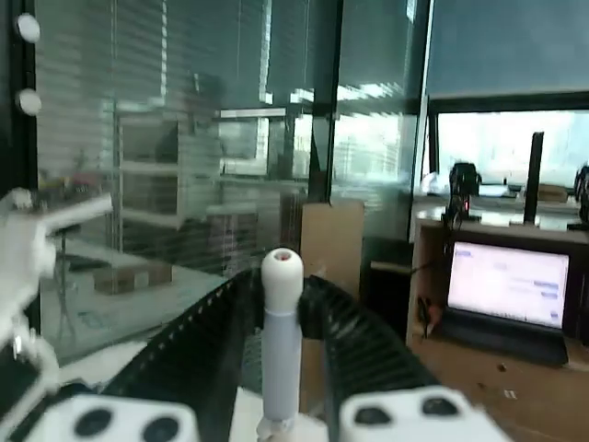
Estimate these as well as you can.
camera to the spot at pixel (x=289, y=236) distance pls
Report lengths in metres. Approx. 1.311 m.
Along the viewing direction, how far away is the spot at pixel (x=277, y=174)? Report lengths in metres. Approx. 1.234 m.
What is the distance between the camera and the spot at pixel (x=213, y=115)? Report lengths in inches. Approx. 39.6 in.
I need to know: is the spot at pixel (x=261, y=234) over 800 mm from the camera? Yes.
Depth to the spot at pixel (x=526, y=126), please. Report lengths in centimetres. Approx. 203.5 cm.
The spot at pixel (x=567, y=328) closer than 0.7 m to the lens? No.
